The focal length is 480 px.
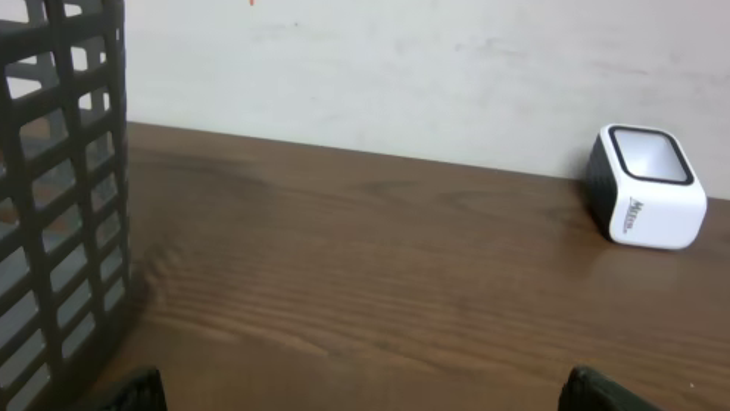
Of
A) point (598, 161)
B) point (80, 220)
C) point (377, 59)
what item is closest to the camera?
point (80, 220)

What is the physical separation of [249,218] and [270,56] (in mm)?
234

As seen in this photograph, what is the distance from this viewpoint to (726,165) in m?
0.59

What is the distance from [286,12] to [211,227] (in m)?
0.28

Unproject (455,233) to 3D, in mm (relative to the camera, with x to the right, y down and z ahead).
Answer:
(89, 28, 472)

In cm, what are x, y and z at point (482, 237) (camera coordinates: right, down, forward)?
(11.5, 3.2, 47.1)

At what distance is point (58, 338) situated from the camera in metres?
0.23

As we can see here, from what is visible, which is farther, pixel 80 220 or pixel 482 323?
pixel 482 323

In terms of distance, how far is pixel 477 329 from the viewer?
356mm

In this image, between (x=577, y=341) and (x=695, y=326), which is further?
(x=695, y=326)

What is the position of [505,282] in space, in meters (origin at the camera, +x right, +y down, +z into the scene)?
(0.121, 0.066, 0.411)

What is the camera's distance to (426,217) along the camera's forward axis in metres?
0.50

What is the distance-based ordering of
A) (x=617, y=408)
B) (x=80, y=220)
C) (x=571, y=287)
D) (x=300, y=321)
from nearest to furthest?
1. (x=617, y=408)
2. (x=80, y=220)
3. (x=300, y=321)
4. (x=571, y=287)

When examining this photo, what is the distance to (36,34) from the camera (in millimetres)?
164

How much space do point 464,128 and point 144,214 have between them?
1.255ft

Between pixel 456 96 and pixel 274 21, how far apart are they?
23.5 centimetres

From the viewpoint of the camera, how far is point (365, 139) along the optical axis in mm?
626

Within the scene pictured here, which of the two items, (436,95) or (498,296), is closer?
(498,296)

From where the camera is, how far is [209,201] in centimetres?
48.1

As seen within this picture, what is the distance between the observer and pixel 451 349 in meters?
0.34

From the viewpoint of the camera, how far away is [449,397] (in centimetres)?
29.9

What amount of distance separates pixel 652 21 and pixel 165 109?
59.4 centimetres

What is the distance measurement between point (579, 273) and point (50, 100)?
41.6cm
